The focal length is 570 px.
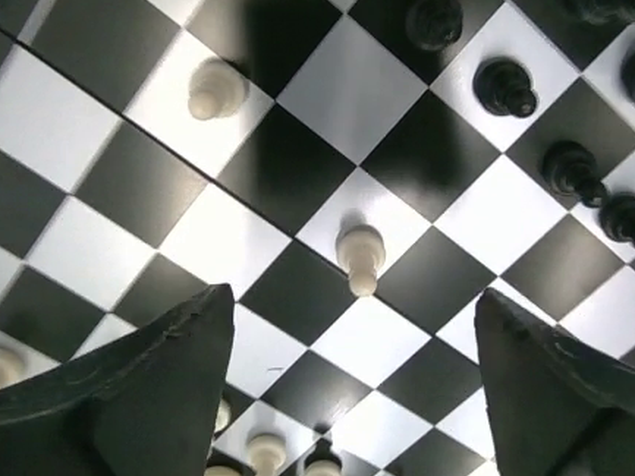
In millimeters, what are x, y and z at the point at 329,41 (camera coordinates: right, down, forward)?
(3, -55, 158)

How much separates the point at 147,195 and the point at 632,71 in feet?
0.490

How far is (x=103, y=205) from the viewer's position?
18.4cm

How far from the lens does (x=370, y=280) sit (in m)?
0.168

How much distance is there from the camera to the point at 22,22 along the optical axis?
0.159 m

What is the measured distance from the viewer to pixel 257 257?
0.191 meters

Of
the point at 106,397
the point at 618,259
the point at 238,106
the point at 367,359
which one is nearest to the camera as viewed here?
the point at 106,397

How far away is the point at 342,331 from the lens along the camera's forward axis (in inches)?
8.04

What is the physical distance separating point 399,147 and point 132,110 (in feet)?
0.260

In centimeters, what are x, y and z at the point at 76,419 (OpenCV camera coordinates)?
(-2.8, 2.1, 7.0)

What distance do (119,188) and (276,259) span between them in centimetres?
5.4

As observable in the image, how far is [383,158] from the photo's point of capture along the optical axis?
0.569ft

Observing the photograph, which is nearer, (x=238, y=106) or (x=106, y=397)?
(x=106, y=397)

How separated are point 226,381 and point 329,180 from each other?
89 millimetres

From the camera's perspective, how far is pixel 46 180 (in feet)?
0.594

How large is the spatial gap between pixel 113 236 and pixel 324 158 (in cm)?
7.3

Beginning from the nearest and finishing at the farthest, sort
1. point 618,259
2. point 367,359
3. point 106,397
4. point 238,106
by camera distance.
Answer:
1. point 106,397
2. point 238,106
3. point 618,259
4. point 367,359

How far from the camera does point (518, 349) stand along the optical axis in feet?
0.346

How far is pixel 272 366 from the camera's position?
21.3 centimetres

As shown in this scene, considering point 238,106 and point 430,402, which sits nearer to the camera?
point 238,106

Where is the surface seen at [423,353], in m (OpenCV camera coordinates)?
(0.039, 0.042, 0.208)

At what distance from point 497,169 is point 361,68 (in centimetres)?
5.3

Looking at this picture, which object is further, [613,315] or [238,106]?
[613,315]
